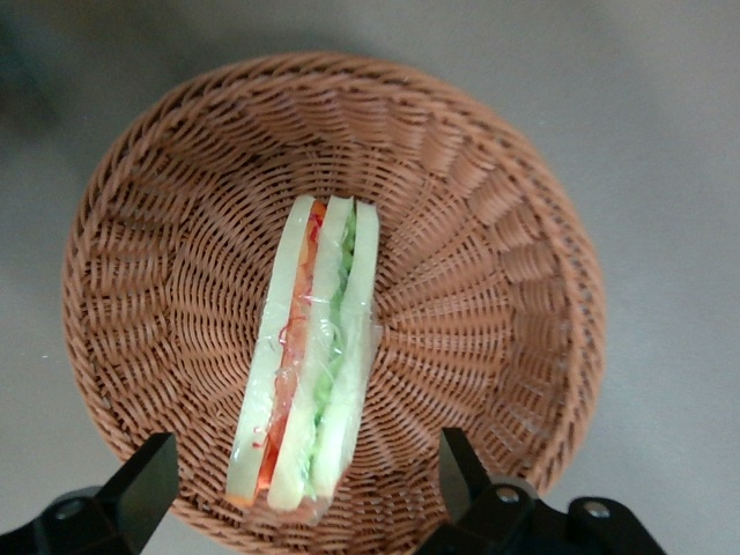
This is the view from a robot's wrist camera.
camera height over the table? 27.4 cm
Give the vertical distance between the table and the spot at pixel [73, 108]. 0.0 cm
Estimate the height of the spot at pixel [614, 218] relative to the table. 0.0 cm
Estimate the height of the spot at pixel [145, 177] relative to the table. 4.4 cm
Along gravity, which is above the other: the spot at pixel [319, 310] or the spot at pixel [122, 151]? The spot at pixel [319, 310]
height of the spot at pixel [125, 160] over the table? 5.7 cm
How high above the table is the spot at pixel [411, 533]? 4.7 cm
